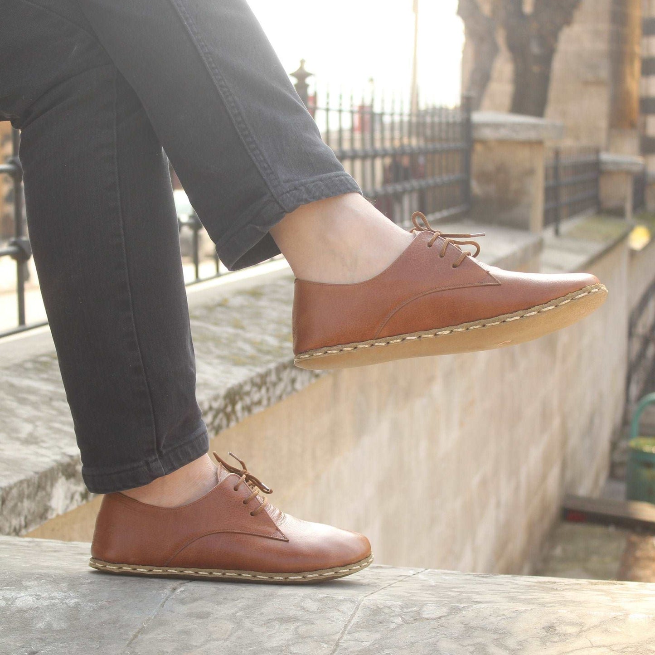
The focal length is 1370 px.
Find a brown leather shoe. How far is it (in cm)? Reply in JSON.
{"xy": [432, 306], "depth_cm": 115.7}
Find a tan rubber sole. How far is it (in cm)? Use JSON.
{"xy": [461, 334], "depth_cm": 115.0}
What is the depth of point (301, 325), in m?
1.182
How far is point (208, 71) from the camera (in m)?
1.050
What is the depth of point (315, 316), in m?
1.160
